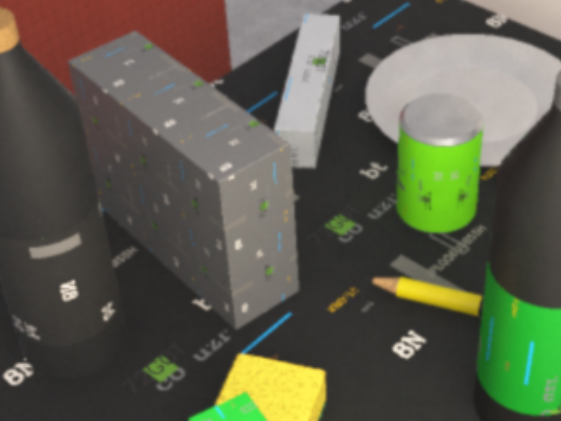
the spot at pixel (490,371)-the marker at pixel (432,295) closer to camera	The spot at pixel (490,371).
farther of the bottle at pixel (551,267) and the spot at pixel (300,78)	The spot at pixel (300,78).
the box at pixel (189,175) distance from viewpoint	35.1 in.
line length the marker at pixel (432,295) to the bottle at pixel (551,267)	9.5 in.
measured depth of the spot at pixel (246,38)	115.7 in.
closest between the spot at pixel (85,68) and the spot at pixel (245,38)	The spot at pixel (85,68).
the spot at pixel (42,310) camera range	34.7 in.
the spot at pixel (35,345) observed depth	36.0 in.
